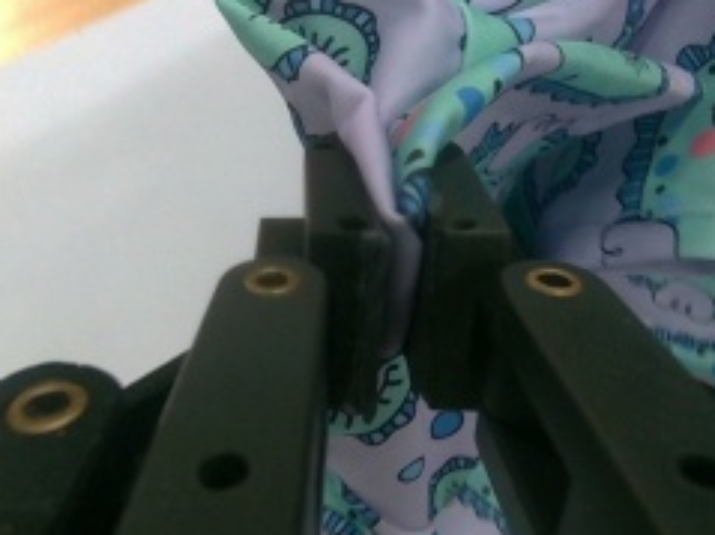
1. depth check: point (315, 336) vs point (109, 156), which is farther
point (109, 156)
2. What's the depth of point (64, 399) in this frame?
approximately 6.5cm
3. Taking depth into account, what's the distance between point (109, 156) and point (315, 336)?
approximately 22.8cm
4. What distance separates point (429, 246) from the camera?
approximately 9.0cm
5. Which object has the greater depth, point (498, 399) or point (255, 144)?
point (255, 144)
